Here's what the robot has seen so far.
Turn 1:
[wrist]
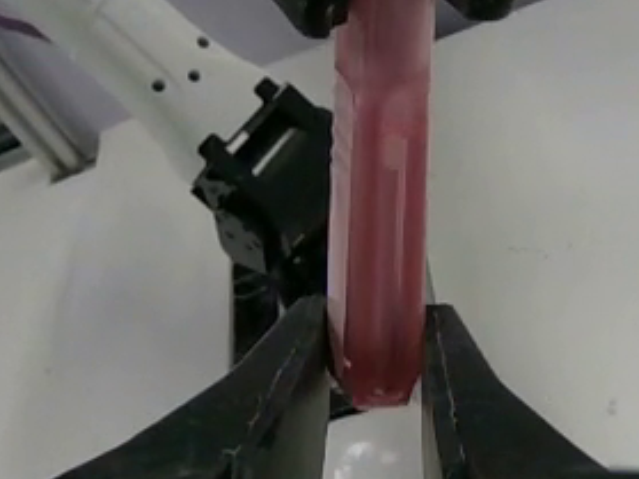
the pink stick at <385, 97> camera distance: 4.7 inches
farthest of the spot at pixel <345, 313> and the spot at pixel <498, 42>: the spot at pixel <498, 42>
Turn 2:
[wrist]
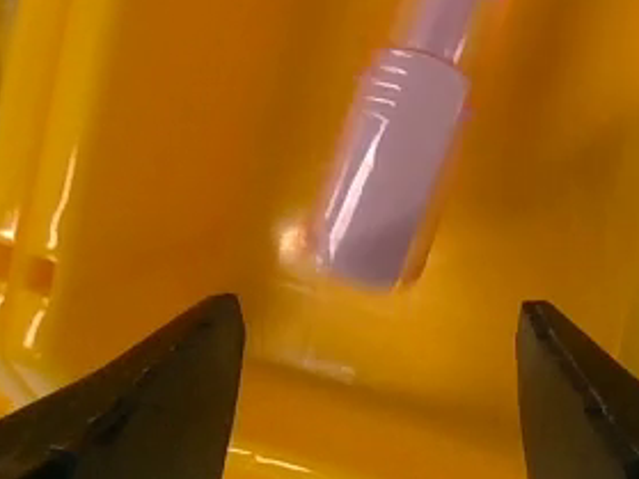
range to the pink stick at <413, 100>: 7.2 inches
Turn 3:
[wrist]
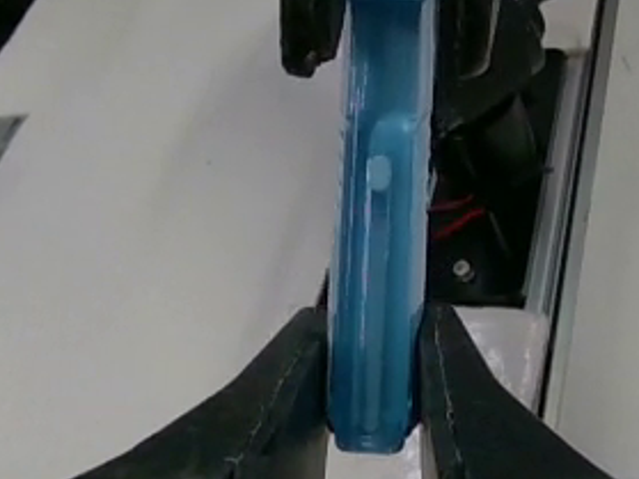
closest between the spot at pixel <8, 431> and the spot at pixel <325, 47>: the spot at pixel <325, 47>
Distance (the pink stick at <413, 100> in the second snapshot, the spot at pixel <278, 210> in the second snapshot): 2.7 inches
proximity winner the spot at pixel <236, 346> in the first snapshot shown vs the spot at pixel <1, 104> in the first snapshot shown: the spot at pixel <236, 346> in the first snapshot shown
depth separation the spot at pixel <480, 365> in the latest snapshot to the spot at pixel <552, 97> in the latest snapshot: 18.3 inches
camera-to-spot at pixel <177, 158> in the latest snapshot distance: 27.9 inches
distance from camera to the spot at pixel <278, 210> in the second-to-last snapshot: 9.4 inches
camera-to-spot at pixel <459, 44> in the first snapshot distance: 28.9 inches
